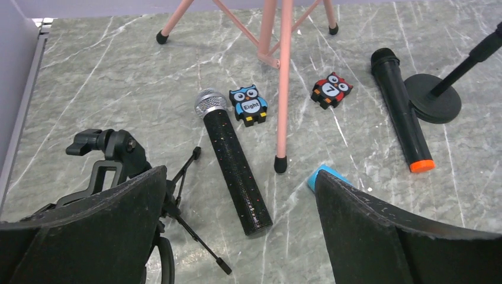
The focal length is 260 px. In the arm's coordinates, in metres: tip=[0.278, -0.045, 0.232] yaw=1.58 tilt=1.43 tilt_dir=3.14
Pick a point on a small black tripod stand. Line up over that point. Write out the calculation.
Small black tripod stand: pixel (118, 154)
Going straight down, the gripper lands at: (232, 241)
Error right in the image ≈ -0.103 m
Error up in the image ≈ 0.043 m
Image right, in the arm's axes = (cos(yaw), sin(yaw)) = (cos(1.58), sin(1.58)) = (-0.009, 1.000)
Image up, in the arm's axes = (-sin(yaw), cos(yaw)) = (-1.000, -0.009)
Move = error right × image right + error up × image up = -0.103 × (-0.009, 1.000) + 0.043 × (-1.000, -0.009) = (-0.042, -0.103) m
Target = tip + move = (0.278, -0.045) + (-0.042, -0.103) = (0.236, -0.148) m
Distance to move = √((-0.042)² + (-0.103)²) = 0.111 m
Lined up before the move (within 0.02 m)? 0.111 ≥ 0.02, so no
